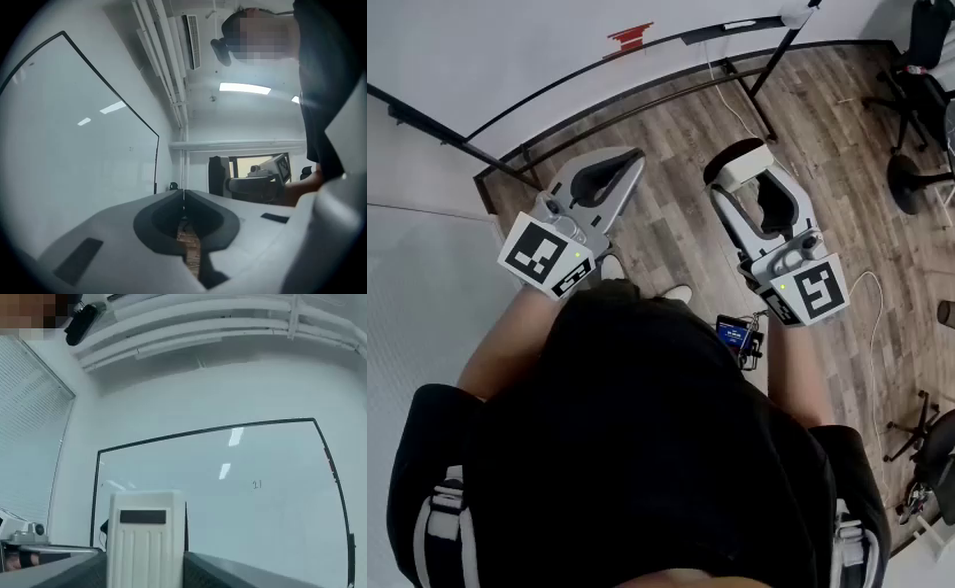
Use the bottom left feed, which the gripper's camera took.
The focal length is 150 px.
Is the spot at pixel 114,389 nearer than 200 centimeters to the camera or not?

yes

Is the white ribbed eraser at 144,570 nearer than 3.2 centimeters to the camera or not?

no

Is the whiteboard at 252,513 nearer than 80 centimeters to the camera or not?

yes

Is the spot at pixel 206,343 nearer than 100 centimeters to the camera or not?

no

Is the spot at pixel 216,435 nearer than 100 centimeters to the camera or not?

yes

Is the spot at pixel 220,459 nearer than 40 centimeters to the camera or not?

no

